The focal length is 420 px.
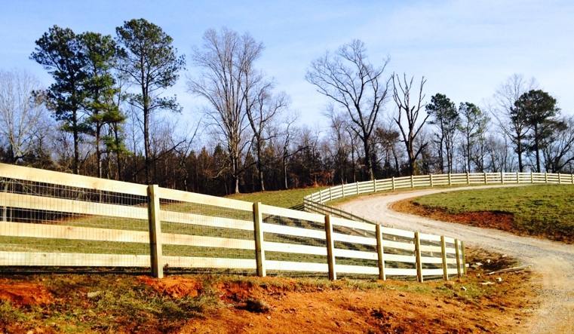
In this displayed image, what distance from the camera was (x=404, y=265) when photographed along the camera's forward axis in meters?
14.5

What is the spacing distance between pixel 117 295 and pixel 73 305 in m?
0.55

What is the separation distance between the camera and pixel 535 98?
54.1 metres

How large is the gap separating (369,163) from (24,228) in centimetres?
4425

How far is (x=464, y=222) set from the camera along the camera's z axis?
2425 centimetres

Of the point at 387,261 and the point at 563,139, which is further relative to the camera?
the point at 563,139

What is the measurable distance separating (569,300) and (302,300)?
22.8 feet

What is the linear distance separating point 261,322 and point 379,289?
3990mm

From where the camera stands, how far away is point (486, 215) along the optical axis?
2458cm

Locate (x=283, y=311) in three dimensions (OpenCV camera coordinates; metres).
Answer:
(-0.05, 1.99, 5.76)

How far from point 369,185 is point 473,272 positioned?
23307 mm

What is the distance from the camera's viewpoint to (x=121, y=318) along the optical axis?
14.5ft

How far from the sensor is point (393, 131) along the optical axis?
65.0 m

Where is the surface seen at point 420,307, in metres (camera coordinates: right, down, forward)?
(2.45, 2.58, 7.66)

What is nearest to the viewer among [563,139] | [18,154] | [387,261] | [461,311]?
[461,311]

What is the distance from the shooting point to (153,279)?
18.3 feet

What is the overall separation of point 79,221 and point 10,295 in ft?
5.43

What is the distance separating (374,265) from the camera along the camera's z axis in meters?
13.8

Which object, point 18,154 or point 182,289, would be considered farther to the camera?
point 18,154

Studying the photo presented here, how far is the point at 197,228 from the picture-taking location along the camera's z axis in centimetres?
1408

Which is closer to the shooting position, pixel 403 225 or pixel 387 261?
pixel 387 261

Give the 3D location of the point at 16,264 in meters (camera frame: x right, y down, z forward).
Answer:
(-2.98, 1.07, 4.60)

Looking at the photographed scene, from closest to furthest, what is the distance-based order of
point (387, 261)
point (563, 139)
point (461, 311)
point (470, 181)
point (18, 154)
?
point (461, 311), point (387, 261), point (18, 154), point (470, 181), point (563, 139)
